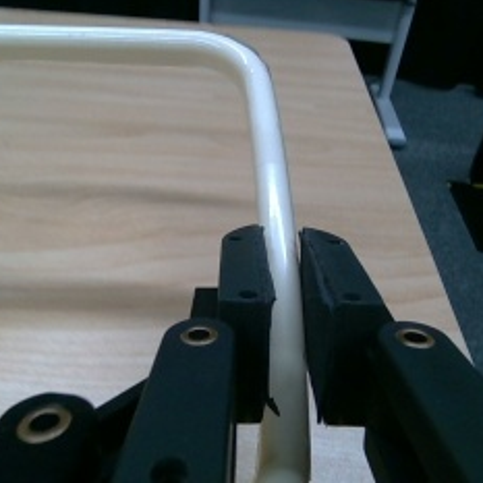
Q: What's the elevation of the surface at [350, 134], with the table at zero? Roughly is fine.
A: 0 inches
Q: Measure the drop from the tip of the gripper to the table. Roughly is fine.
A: 3 inches
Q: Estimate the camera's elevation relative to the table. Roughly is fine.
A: 6 inches
